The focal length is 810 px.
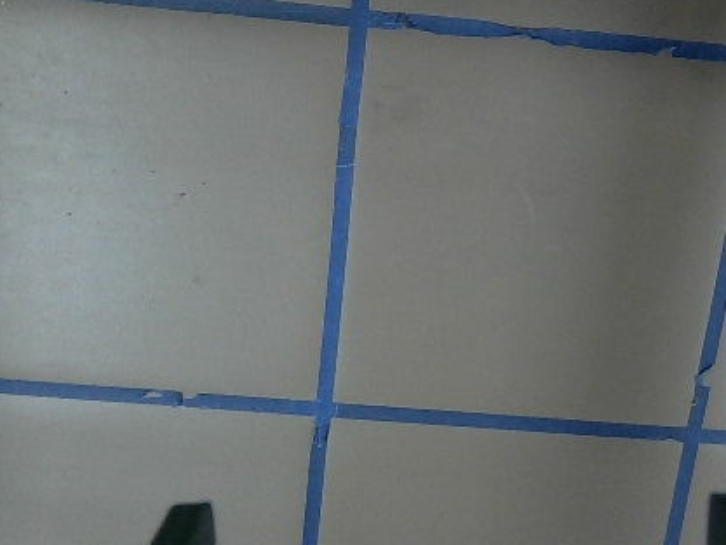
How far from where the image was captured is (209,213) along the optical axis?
48.3cm

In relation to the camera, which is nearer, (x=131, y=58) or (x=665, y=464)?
(x=131, y=58)

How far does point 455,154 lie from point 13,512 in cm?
36.6

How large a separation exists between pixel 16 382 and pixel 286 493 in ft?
0.60

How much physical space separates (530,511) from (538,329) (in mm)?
127

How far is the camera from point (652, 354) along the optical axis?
1.667 feet

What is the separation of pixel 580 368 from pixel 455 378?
0.08 meters

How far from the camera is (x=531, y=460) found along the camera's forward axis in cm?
52.9

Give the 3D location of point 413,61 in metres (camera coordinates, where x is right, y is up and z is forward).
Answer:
(0.029, 0.121, 0.457)

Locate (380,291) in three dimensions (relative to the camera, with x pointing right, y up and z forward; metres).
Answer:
(0.011, -0.012, 0.496)

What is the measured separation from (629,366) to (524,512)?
0.12 m

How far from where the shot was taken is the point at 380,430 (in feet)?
1.72

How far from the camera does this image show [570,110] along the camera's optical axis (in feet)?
1.52

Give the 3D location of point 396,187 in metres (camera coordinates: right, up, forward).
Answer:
(0.020, 0.051, 0.478)

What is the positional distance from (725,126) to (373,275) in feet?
0.75

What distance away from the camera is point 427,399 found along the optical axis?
1.697ft

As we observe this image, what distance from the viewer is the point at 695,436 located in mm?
524

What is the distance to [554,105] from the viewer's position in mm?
463

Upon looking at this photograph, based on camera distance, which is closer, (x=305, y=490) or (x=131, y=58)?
(x=131, y=58)

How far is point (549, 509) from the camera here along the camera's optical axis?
0.54 meters
